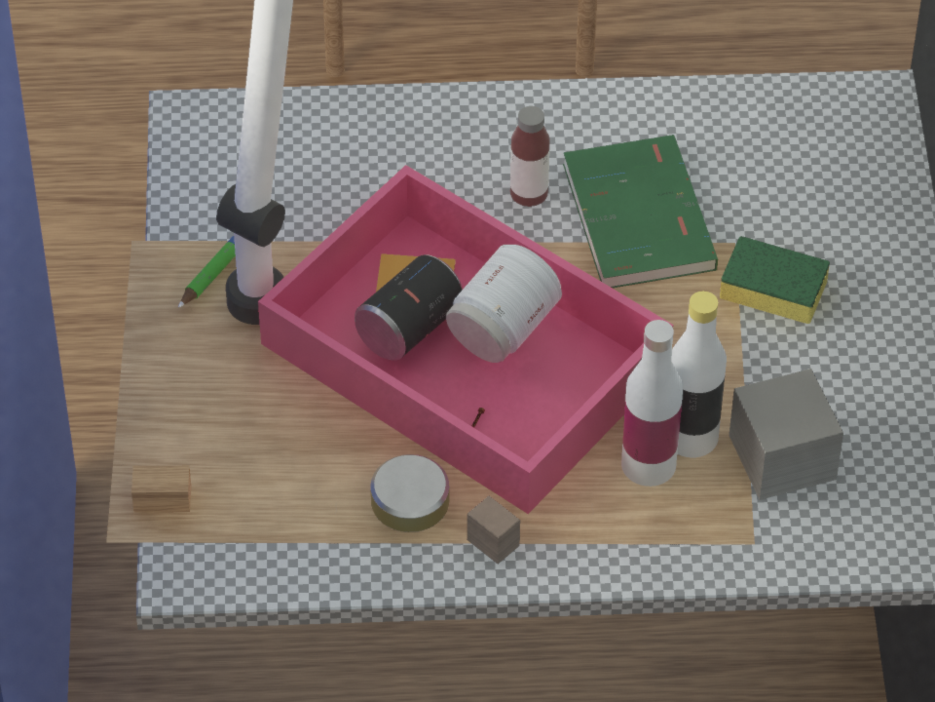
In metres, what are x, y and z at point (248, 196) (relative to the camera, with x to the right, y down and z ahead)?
(-0.238, -0.168, 3.647)

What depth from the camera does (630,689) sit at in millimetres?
4404

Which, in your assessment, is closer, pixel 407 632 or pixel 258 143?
pixel 258 143

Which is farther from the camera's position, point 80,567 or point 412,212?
point 80,567

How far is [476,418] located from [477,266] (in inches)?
8.83

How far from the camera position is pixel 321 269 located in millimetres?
3777

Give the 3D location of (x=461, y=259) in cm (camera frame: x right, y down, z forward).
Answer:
(-0.7, -10.5, 384.6)

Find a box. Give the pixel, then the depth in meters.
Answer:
(785,434), 3.587 meters

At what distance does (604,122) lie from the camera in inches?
156.92

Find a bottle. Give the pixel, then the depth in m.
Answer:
(700, 377), 3.564 m

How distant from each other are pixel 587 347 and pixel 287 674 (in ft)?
2.837

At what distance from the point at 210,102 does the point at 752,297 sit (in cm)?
70.5

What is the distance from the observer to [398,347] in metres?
3.699

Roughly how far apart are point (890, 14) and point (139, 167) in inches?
46.73

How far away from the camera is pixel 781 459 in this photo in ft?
11.778

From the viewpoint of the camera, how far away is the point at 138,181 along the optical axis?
4959mm

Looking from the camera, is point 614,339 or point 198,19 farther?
point 198,19

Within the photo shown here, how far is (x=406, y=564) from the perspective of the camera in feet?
11.756

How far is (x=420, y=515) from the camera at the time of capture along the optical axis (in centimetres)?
358.3
